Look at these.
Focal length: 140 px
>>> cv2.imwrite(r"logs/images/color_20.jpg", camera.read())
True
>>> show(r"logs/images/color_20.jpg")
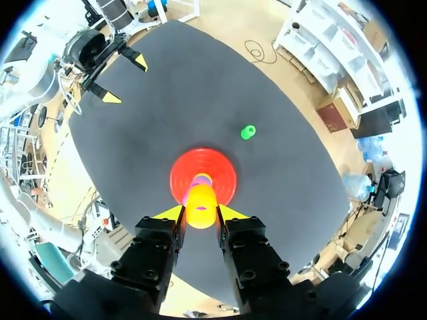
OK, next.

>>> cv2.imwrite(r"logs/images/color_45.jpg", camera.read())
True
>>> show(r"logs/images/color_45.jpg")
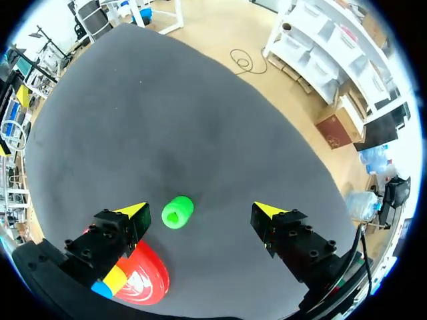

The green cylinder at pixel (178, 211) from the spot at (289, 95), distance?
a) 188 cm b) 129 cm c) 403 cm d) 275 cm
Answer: b
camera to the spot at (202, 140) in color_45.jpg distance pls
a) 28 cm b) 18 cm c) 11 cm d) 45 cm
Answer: b
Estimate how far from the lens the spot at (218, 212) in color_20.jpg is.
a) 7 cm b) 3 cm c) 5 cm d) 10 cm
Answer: d
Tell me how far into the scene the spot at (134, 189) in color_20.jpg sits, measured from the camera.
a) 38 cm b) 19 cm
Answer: a
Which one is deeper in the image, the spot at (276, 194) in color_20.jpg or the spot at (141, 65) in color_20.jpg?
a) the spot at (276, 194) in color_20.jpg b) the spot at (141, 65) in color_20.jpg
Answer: a
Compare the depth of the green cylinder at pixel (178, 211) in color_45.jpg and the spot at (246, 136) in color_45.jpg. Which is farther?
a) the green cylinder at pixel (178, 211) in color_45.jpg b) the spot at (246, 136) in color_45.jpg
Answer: b
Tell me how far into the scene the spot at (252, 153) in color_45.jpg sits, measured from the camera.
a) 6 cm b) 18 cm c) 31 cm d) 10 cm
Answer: b
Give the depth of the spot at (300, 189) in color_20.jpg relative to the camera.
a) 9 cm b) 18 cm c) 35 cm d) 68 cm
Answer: c
